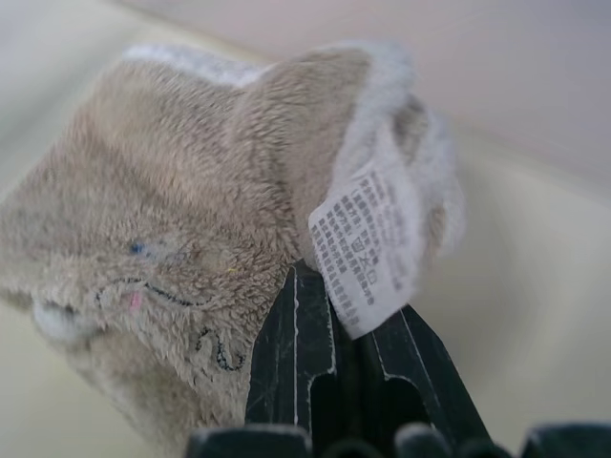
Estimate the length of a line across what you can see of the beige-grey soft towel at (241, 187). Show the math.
Physical span ≈ 12.0 cm
Endpoints: (53, 346), (404, 51)
Span in the image = √((404 - 53)² + (346 - 51)²) = 459 px
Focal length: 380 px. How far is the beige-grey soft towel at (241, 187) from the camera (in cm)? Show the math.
Distance = focal length × physical span / span in the image = 380 × 12.0 / 459 = 9.9 cm
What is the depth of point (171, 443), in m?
0.090
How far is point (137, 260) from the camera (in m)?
0.103
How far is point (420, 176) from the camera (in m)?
0.076
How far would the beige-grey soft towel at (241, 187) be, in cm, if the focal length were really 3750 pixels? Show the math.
Distance = focal length × physical span / span in the image = 3750 × 12.0 / 459 = 98.0 cm
